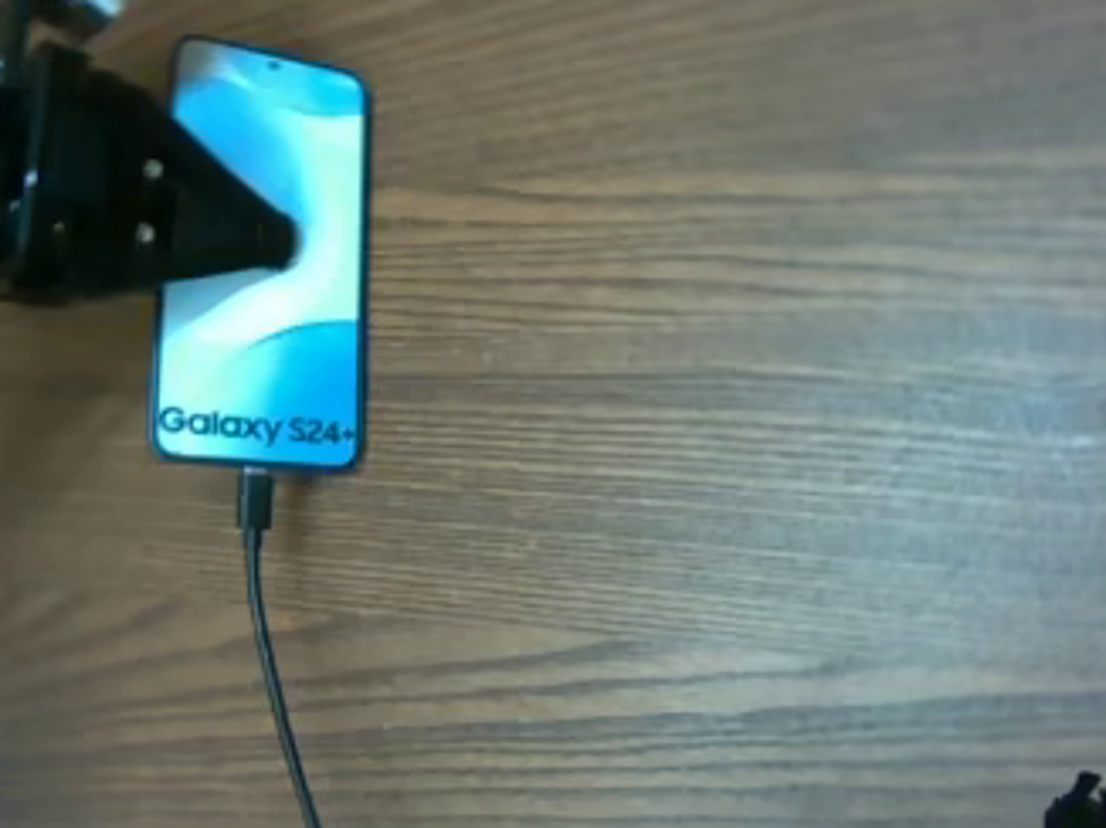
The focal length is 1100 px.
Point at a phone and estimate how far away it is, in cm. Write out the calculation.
Pixel: (259, 374)
Endpoints: (255, 468), (278, 54)
Size in the image = √((278 - 255)² + (468 - 54)²) = 415 px
Physical size ≈ 15.8 cm
Depth = focal length · physical size / size in the image = 1100 · 15.8 / 415 = 41.9 cm
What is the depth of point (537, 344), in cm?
39.4
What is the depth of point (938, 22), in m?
0.362
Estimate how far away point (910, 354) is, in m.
0.348
